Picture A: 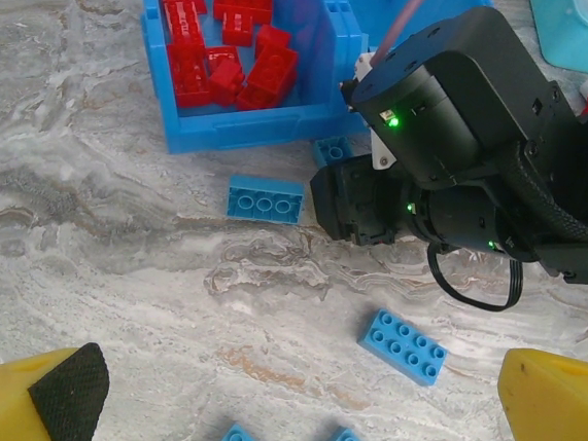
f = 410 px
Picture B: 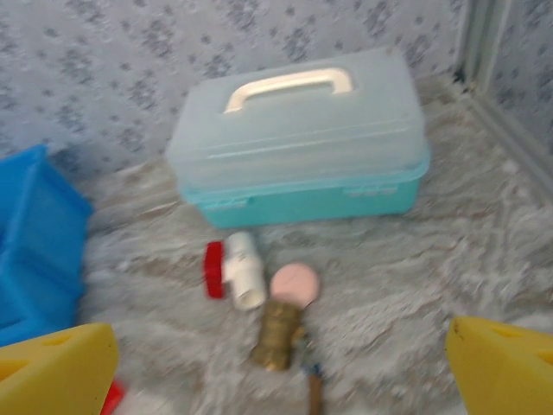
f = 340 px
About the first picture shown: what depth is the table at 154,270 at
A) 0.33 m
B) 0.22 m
A
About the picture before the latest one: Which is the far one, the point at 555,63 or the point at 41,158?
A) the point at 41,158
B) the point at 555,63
B
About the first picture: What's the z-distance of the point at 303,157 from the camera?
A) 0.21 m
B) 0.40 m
B
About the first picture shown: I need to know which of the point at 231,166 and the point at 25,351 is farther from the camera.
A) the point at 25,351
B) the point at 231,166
B
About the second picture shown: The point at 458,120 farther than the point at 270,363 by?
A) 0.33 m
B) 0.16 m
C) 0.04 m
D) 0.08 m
B
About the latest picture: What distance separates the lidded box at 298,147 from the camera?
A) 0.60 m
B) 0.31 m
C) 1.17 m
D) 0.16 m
B
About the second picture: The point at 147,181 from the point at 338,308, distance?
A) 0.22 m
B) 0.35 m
B
